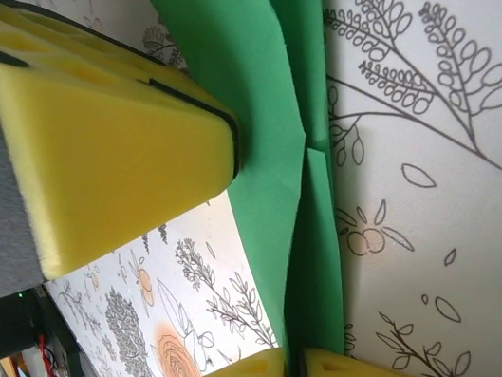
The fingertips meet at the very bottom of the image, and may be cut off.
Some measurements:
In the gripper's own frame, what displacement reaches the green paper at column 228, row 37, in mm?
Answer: Measured from the fingertips in the tool frame, the green paper at column 228, row 37 lies 14 millimeters left, 74 millimeters up and 17 millimeters forward.
